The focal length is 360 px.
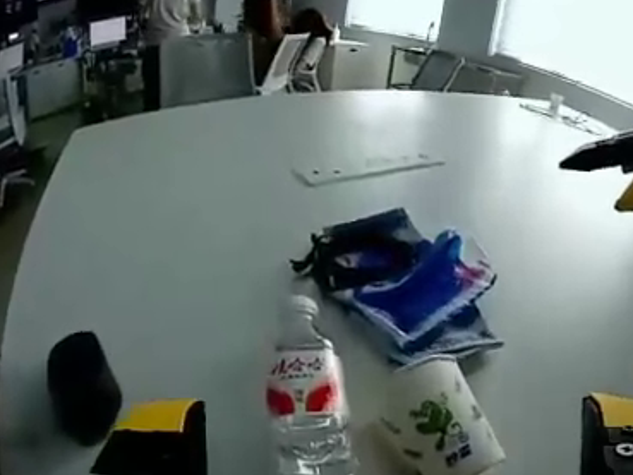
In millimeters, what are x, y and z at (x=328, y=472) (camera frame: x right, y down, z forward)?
(0, 129, 170)

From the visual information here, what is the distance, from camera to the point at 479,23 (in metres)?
2.465

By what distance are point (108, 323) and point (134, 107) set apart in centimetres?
412.0

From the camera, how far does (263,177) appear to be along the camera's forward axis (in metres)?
0.558

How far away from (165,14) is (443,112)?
2.067m

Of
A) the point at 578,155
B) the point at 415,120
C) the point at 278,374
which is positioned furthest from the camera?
the point at 415,120

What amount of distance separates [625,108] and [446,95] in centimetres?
155.0

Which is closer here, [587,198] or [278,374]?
[278,374]

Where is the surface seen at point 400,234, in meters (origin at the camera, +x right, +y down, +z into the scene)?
(0.097, -0.004, 0.412)

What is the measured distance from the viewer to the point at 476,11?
2.449 metres

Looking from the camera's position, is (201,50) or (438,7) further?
(438,7)

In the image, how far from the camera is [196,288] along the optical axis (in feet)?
1.149

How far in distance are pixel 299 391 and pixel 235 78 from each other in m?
1.626

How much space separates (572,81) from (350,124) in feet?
7.206

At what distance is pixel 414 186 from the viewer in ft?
1.837

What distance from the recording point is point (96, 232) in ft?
1.397

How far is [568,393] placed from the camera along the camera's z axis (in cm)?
23.8

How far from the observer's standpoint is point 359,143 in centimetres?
70.9

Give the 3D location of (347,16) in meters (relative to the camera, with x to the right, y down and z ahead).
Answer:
(0.268, -2.924, 4.157)

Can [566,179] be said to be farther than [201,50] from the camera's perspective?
No

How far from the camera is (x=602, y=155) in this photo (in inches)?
10.77

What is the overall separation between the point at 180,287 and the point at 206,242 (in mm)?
78

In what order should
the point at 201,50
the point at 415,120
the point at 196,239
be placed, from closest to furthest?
the point at 196,239
the point at 415,120
the point at 201,50
